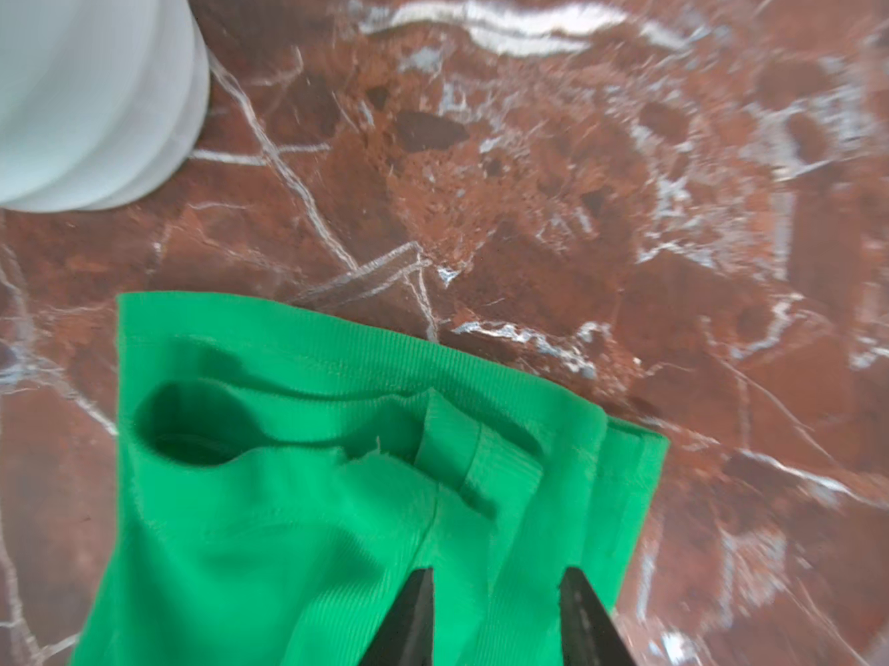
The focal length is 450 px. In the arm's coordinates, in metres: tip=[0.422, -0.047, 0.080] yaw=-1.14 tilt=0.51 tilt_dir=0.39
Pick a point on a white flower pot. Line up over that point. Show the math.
White flower pot: pixel (15, 73)
Where the gripper would land: (491, 520)
Gap right in the picture ≈ -0.104 m
Gap up in the picture ≈ 0.105 m
Picture right, in the arm's axes = (cos(yaw), sin(yaw)) = (cos(-1.14), sin(-1.14)) = (0.418, -0.909)
Picture up, in the arm's axes = (-sin(yaw), cos(yaw)) = (0.909, 0.418)
Move = gap right × picture right + gap up × picture up = -0.104 × (0.418, -0.909) + 0.105 × (0.909, 0.418) = (0.052, 0.138) m
Goal = tip + move = (0.422, -0.047) + (0.052, 0.138) = (0.474, 0.091) m
Distance to move = √(0.052² + 0.138²) = 0.147 m
Lined up to begin with (within 0.02 m)? 0.147 ≥ 0.02, so no
